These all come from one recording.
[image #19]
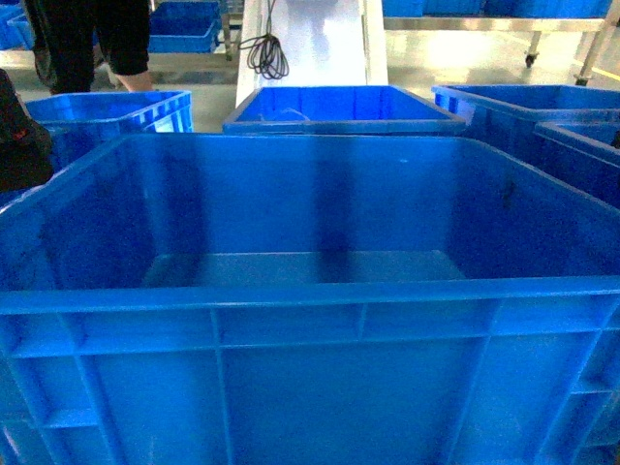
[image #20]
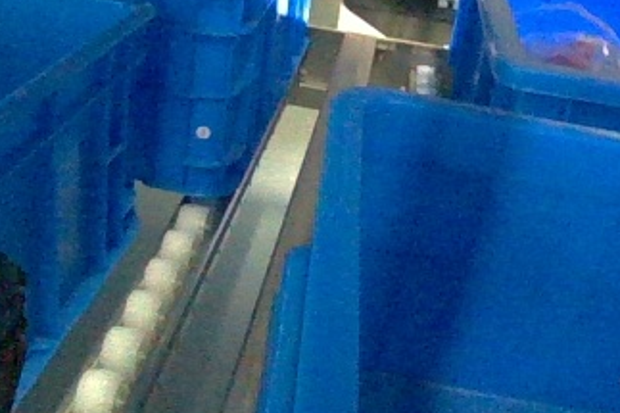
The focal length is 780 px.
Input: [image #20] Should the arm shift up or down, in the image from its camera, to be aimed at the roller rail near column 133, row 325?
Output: Down.
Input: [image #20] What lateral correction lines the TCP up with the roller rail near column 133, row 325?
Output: Left 100 millimeters.
